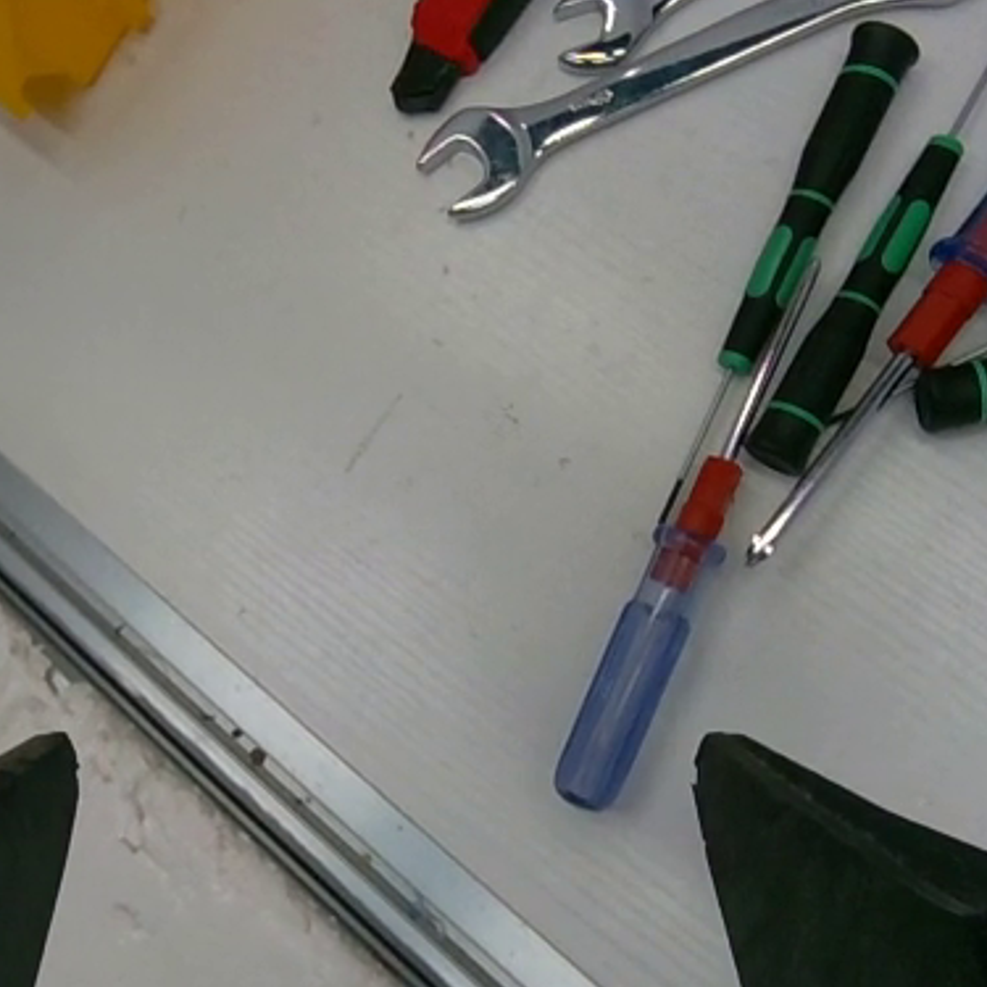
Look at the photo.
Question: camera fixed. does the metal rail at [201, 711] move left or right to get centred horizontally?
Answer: right

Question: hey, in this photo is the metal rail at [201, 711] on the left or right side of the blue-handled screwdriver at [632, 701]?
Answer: left

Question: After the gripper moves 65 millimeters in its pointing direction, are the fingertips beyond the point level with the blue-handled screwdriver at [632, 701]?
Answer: nope

